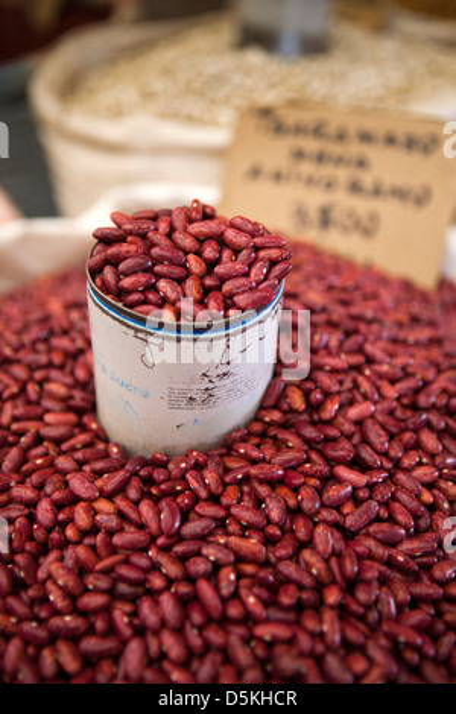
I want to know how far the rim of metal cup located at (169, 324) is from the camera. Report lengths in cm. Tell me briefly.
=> Somewhere near 33.9 cm.
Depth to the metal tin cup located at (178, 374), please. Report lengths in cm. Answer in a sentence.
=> That's 35.5 cm.
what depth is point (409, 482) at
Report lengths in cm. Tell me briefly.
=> Close to 37.8 cm.
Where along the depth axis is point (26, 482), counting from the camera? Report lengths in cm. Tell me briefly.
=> Estimated at 37.9 cm.
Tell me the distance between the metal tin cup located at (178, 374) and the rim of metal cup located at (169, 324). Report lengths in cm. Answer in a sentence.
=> They're about 2.5 cm apart.
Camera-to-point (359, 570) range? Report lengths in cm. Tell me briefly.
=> About 34.9 cm.
